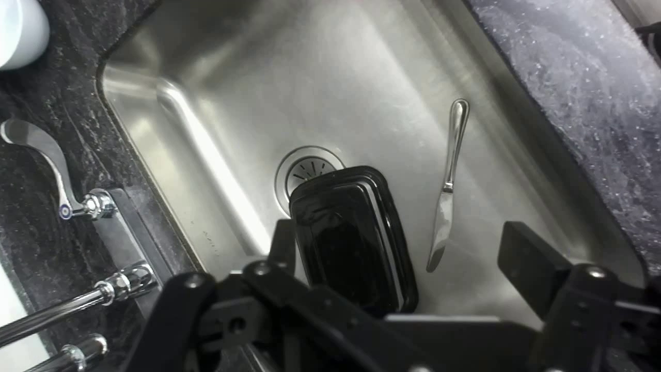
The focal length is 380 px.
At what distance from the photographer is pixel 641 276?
0.323 m

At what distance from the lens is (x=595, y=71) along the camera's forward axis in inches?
12.27

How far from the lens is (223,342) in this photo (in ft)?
0.373

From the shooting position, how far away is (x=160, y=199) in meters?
0.501

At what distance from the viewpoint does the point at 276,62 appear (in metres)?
0.547

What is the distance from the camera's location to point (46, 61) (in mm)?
524

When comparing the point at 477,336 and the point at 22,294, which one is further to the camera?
the point at 22,294

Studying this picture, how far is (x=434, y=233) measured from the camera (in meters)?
0.505

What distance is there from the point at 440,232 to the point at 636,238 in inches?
8.44

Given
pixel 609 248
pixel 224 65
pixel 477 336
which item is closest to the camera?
pixel 477 336

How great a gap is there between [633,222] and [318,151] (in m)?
0.362

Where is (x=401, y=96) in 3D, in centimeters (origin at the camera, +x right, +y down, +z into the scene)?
(9.3, -12.0, 49.8)

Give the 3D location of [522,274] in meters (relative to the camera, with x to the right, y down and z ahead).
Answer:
(0.073, 0.033, 0.144)

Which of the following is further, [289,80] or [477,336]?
[289,80]

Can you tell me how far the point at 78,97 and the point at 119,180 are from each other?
0.410ft

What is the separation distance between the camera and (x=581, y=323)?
86 mm

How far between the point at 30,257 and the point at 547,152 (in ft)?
2.025

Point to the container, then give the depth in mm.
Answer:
[346, 232], 507 mm
